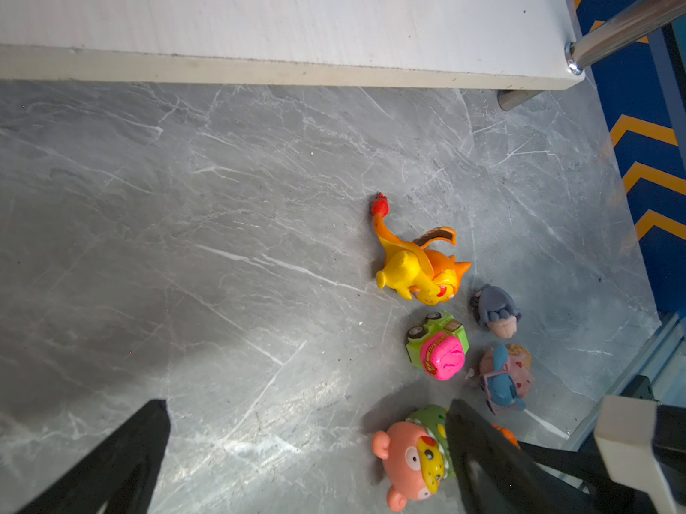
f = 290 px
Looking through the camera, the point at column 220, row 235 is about 16.8 centimeters away.
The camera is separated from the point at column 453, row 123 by 30.6 centimeters.
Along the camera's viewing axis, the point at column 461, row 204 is 29.8 centimeters out.
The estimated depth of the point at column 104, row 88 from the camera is 14.2 centimeters.
